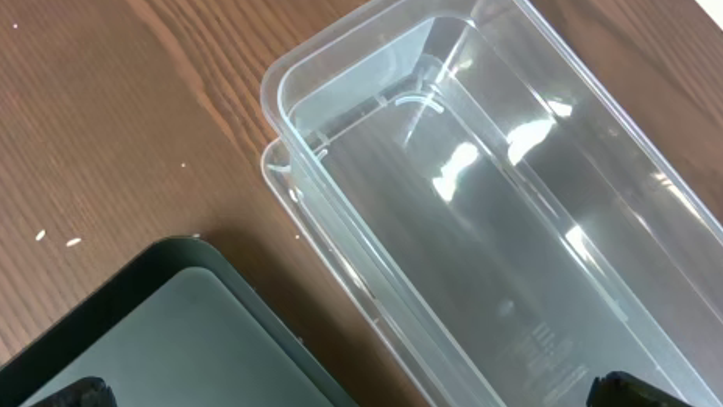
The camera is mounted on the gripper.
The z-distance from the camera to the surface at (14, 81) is 30.1 cm.
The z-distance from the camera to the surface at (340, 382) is 27.8 cm.
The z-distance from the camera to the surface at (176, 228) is 29.0 cm.
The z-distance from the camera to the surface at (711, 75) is 38.5 cm.
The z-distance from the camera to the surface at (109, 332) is 26.8 cm.
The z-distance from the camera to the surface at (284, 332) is 27.5 cm.
